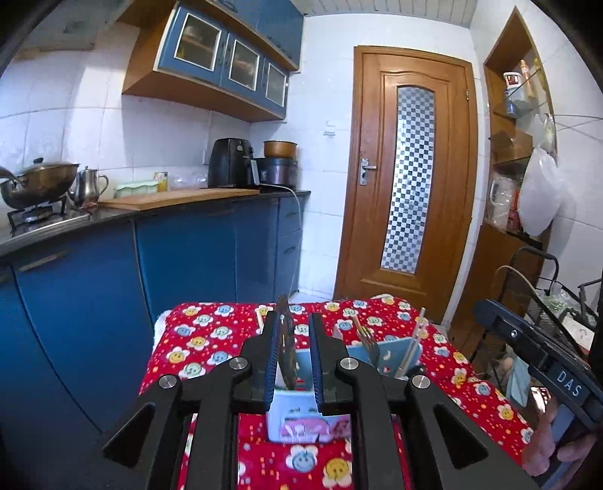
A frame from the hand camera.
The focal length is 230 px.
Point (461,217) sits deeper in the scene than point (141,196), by 54 cm.
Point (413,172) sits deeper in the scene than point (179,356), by 97 cm.
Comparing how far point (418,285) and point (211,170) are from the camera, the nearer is point (211,170).
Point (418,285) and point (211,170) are 153 cm apart.
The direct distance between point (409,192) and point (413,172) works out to 14 cm.
